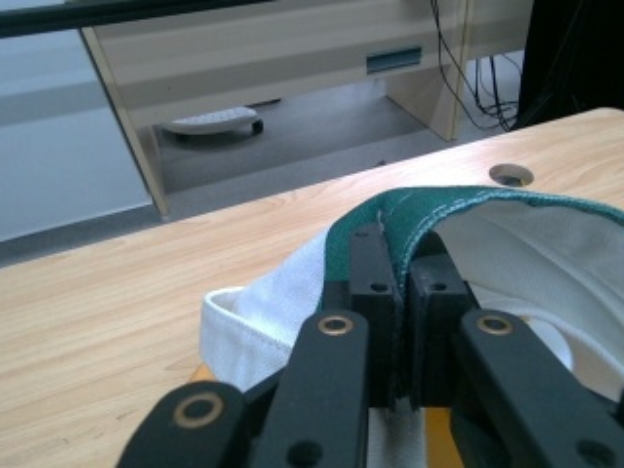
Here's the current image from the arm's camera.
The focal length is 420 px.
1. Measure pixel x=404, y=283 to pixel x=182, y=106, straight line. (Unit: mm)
Approx. 1398 mm
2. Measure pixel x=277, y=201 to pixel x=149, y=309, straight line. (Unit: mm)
Approx. 175 mm
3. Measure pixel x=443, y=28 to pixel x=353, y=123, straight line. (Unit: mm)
Approx. 594 mm
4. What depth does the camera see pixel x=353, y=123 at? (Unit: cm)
Approx. 192.7 cm
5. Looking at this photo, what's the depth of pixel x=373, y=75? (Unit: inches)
Approx. 58.3 in
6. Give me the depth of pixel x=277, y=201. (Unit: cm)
Approx. 47.3 cm
